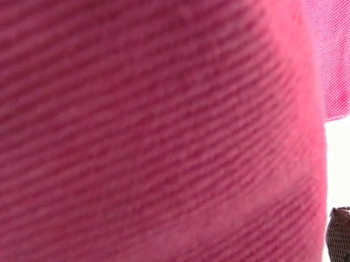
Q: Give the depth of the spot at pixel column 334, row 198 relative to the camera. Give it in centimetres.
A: That's 27.3 centimetres.
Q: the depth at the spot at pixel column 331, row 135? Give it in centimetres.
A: It's about 23.2 centimetres away.
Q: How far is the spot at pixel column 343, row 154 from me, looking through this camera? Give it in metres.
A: About 0.261 metres from the camera.
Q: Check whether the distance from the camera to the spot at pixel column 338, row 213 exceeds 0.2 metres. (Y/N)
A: N
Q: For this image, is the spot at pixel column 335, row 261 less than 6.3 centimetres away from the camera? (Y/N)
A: N
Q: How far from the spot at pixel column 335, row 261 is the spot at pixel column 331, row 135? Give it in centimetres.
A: About 17.1 centimetres apart.
